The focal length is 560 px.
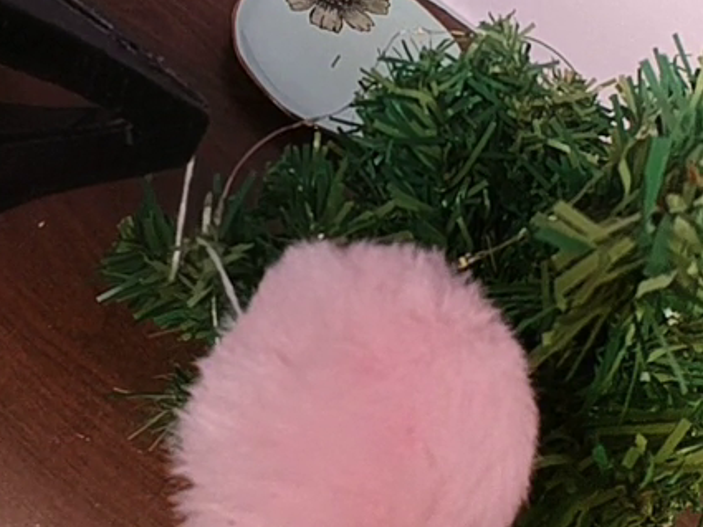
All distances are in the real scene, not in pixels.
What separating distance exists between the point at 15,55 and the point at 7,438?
25.7cm

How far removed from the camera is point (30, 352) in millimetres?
276

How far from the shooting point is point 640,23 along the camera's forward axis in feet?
1.449

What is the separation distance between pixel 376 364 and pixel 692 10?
0.518 m

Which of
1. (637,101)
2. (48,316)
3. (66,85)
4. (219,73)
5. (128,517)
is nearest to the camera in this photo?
(66,85)

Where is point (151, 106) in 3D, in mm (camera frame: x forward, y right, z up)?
(100, -38, 30)

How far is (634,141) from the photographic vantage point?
0.337ft

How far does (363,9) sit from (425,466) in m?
0.476

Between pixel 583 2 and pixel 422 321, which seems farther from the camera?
pixel 583 2

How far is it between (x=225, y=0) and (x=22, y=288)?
28.7 cm

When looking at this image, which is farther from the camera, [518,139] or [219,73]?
[219,73]

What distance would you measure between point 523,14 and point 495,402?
1.774 ft

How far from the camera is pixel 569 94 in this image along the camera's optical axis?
15.2cm

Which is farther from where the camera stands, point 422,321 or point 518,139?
point 518,139

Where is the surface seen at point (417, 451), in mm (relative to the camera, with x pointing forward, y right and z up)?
(53, 6, -19)

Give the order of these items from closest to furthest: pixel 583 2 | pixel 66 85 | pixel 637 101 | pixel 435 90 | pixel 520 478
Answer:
pixel 520 478 → pixel 66 85 → pixel 637 101 → pixel 435 90 → pixel 583 2

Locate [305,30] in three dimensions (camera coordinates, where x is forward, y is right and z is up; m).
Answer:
(0.429, -0.038, 0.189)

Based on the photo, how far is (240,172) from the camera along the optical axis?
0.366 m

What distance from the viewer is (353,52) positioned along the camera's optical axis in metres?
0.435

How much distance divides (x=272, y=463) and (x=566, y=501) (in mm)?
54

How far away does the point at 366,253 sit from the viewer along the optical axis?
71 millimetres

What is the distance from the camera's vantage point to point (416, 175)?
0.152 meters

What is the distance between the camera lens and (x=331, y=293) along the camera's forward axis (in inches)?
2.56
